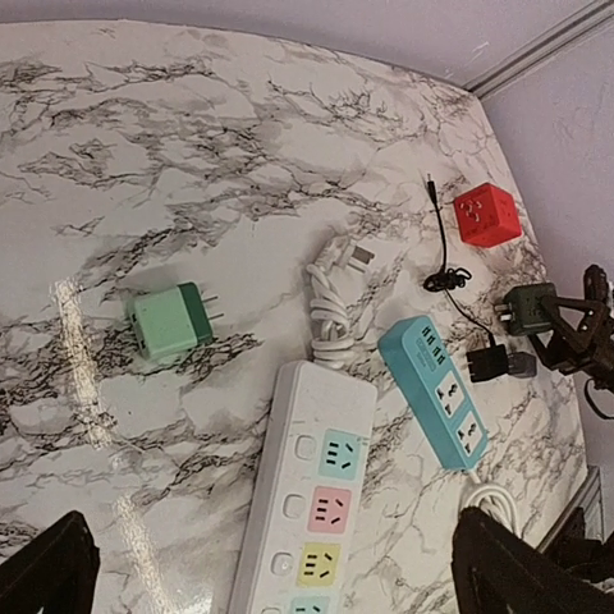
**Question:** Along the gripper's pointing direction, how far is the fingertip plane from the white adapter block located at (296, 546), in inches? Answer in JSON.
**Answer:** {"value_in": 4.5}

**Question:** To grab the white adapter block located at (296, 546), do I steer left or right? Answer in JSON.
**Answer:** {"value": "right"}

